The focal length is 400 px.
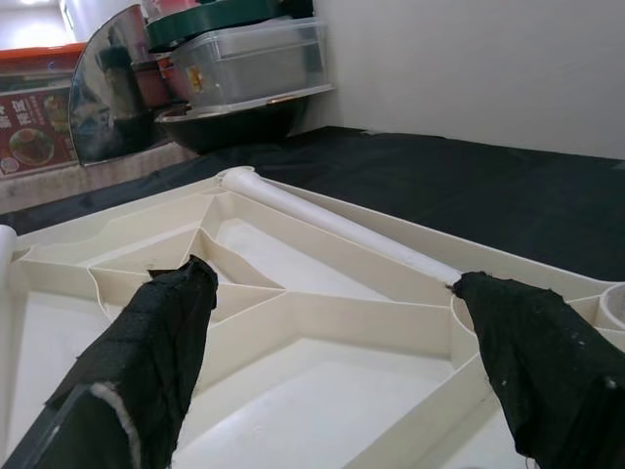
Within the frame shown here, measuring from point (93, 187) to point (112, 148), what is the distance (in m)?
0.115

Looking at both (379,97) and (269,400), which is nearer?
(269,400)

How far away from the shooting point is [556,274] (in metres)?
0.236

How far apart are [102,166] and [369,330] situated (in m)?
1.017

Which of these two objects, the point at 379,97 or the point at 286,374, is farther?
the point at 379,97

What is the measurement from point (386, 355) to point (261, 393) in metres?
0.079

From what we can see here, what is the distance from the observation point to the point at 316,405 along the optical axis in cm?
21.8

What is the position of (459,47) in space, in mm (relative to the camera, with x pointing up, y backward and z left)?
(306, -643, -233)

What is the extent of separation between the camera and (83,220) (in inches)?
18.98

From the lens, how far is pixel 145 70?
109.9 cm

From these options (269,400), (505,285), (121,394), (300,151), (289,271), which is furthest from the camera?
(300,151)

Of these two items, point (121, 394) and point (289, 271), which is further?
point (289, 271)

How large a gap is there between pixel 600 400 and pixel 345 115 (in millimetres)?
927

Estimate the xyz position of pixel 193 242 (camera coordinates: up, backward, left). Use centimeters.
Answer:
(-0.8, -37.4, 11.6)

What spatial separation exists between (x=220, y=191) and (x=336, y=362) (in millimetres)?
332

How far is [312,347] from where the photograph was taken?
26.2cm

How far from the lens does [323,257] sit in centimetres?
34.9

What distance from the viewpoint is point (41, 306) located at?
1.137 feet

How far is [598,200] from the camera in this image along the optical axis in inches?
15.82

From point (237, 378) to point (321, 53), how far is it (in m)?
0.814

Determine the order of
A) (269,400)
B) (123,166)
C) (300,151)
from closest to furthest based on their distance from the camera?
(269,400), (300,151), (123,166)

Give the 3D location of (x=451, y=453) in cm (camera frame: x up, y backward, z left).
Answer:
(-9.1, -16.4, -5.6)

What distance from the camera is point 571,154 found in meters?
0.548
